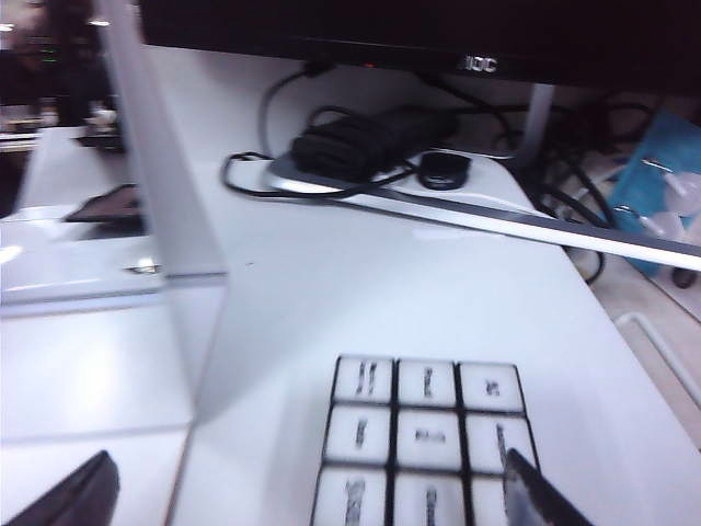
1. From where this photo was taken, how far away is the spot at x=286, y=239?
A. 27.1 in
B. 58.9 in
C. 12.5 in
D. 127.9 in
C. 12.5 in
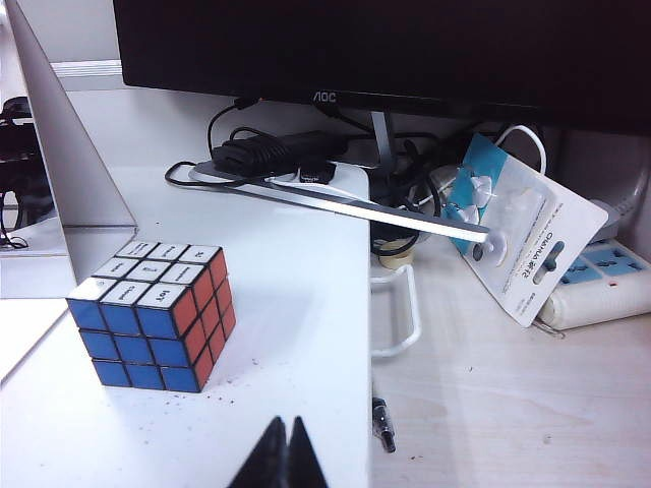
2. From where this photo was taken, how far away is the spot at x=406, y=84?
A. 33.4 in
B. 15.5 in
B. 15.5 in
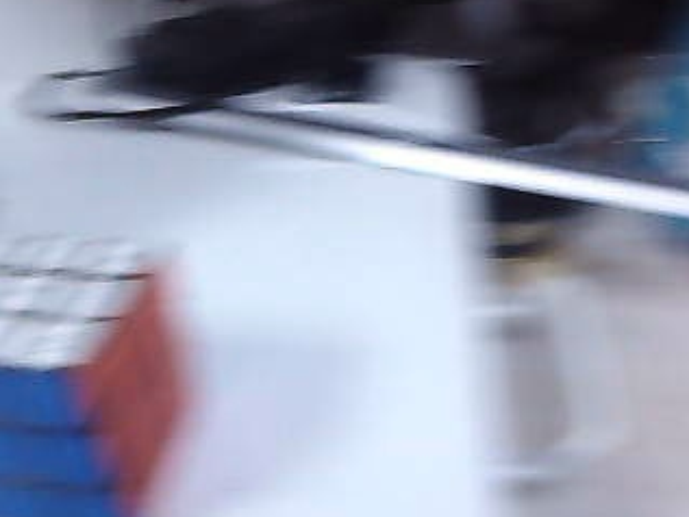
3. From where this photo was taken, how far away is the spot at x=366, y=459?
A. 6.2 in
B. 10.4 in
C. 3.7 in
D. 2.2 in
B. 10.4 in
